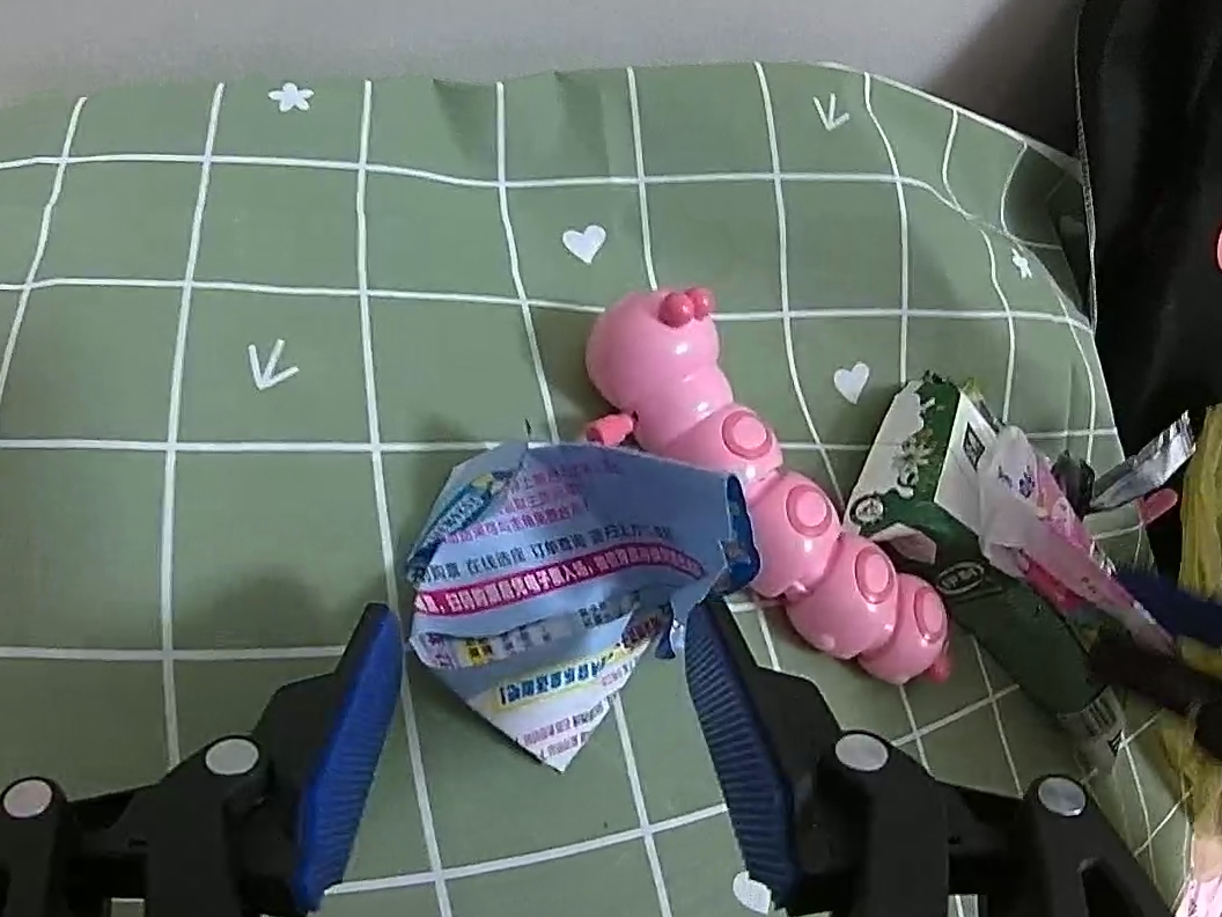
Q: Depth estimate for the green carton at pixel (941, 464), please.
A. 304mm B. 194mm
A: B
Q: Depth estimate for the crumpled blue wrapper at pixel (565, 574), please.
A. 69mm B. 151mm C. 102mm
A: B
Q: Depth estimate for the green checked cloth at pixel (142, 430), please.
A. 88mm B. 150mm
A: B
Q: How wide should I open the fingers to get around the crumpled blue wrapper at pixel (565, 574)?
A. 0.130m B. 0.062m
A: B
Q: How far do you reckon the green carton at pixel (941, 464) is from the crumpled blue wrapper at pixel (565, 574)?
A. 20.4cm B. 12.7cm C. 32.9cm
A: B
